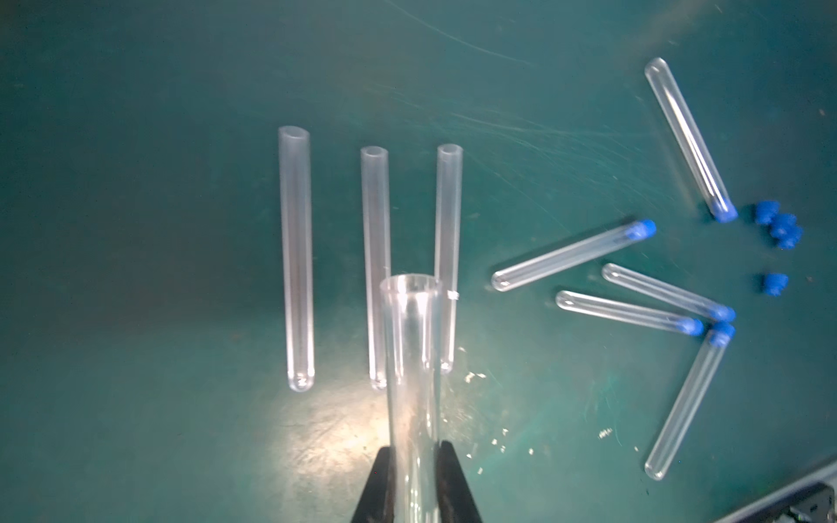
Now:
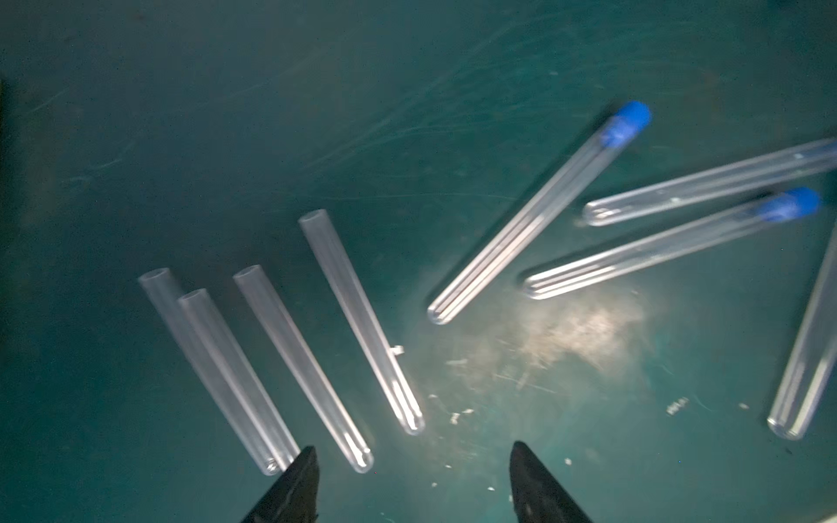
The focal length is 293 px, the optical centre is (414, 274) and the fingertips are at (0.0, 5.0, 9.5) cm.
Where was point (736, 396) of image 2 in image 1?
[634, 440]
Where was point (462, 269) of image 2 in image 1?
[526, 259]
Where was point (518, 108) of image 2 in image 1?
[592, 182]
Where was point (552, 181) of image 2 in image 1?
[593, 238]
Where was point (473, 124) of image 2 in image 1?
[566, 172]
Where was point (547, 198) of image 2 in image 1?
[587, 246]
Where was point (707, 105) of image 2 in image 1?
[671, 247]
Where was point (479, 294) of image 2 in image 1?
[530, 283]
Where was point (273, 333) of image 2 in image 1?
[368, 220]
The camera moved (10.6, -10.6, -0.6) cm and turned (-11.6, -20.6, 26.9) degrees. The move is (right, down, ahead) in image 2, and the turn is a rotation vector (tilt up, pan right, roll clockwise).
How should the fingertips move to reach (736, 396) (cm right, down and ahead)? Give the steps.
In image 1: (634, 440)
Lens distortion: small
Without the rotation = (634, 440) rotated by (11.6, 20.6, -26.9) degrees = (915, 240)
Disparity in x = 915 - 736 = 179 px
Pixels from centre = 915 - 414 = 501 px
Depth = (focal length × move right - pixels from centre × move ahead) / disparity = (293 × 10.6 - 501 × (-0.6)) / 179 = (3105.8 - (-300.6)) / 179 = 3406.4 / 179 = 19.0 cm
Right of the camera ≈ 21.0 cm
Down from the camera ≈ 7.4 cm
From the fingertips = (right, down, depth) - fingertips = (21.0, 7.4, 19.0) - (0.0, 5.0, 9.5) = (21.0, 2.4, 9.5) cm
Between the fingers? no
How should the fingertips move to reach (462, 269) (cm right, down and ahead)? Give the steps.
In image 1: (526, 259)
Lens distortion: small
Without the rotation = (526, 259) rotated by (11.6, 20.6, -26.9) degrees = (637, 94)
Disparity in x = 637 - 462 = 175 px
Pixels from centre = 637 - 414 = 223 px
Depth = (focal length × move right - pixels from centre × move ahead) / disparity = (293 × 10.6 - 223 × (-0.6)) / 175 = (3105.8 - (-133.8)) / 175 = 3239.6 / 175 = 18.5 cm
Right of the camera = (x - centre x) × depth / focal length = (462 - 414) × 18.5 / 293 = 3.0 cm
Down from the camera = (y - centre y) × depth / focal length = (269 - 274) × 18.5 / 293 = -0.3 cm
From the fingertips = (right, down, depth) - fingertips = (3.0, -0.3, 18.5) - (0.0, 5.0, 9.5) = (3.0, -5.3, 9.0) cm
Between the fingers? no
